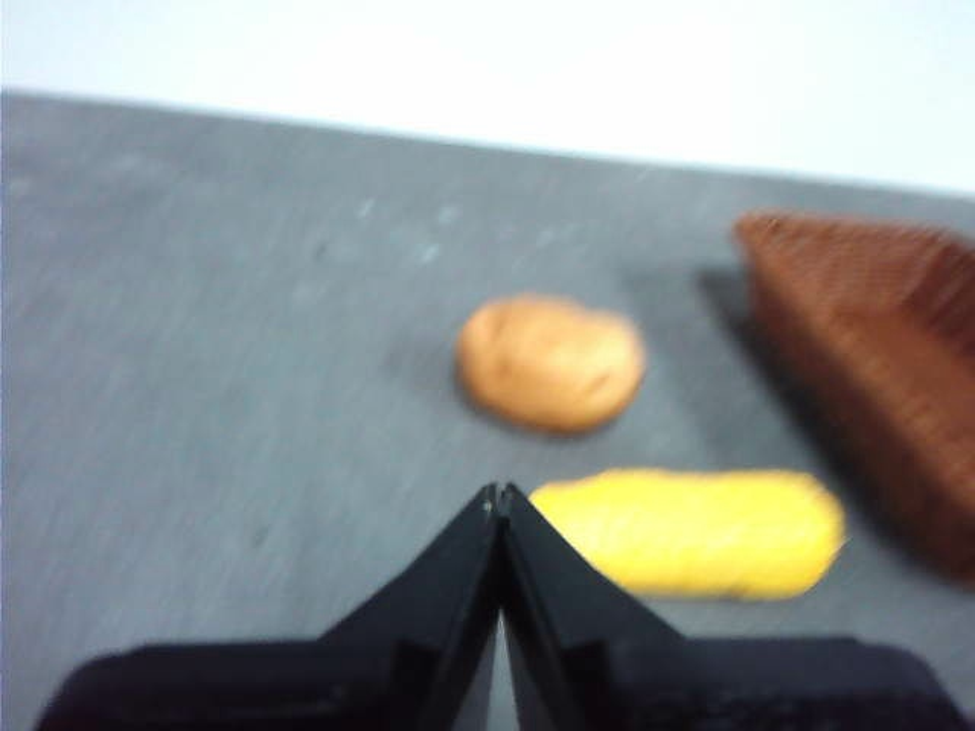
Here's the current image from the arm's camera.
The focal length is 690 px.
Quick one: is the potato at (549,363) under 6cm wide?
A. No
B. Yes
A
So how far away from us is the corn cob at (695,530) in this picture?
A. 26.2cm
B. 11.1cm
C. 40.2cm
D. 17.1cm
A
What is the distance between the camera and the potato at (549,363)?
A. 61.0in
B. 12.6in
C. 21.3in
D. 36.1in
B
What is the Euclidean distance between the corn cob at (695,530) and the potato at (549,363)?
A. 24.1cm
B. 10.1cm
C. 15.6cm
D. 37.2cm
B
